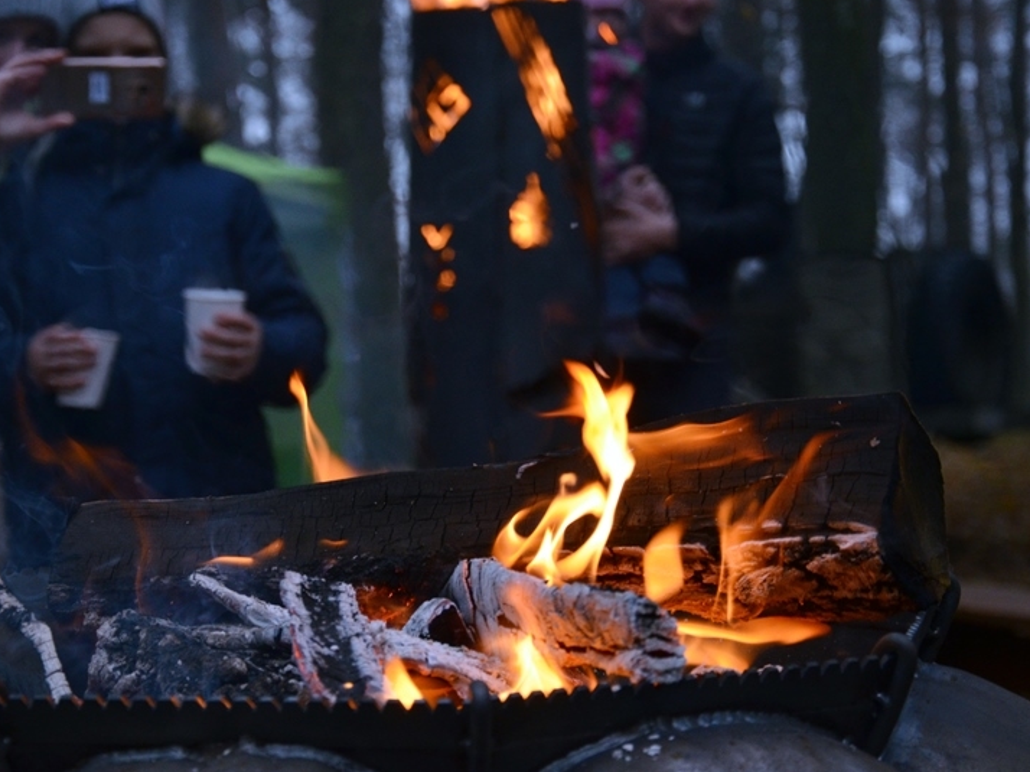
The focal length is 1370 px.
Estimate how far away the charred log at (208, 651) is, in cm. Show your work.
Edge pixels: (87, 666), (296, 666)
Actual size ≈ 33.6 cm
Size in the image = 296 − 87 = 209 px
Distance = focal length × actual size / size in the image = 1370 × 33.6 / 209 = 220.2 cm
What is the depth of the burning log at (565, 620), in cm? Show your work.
Edge pixels: (444, 591), (684, 650)
Actual size ≈ 38.2 cm
Size in the image = √((684 − 444)² + (650 − 591)²) = 247 px
Distance = focal length × actual size / size in the image = 1370 × 38.2 / 247 = 211.9 cm
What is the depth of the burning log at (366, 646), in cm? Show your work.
Edge pixels: (291, 631), (504, 680)
Actual size ≈ 35.3 cm
Size in the image = √((504 − 291)² + (680 − 631)²) = 219 px
Distance = focal length × actual size / size in the image = 1370 × 35.3 / 219 = 220.8 cm
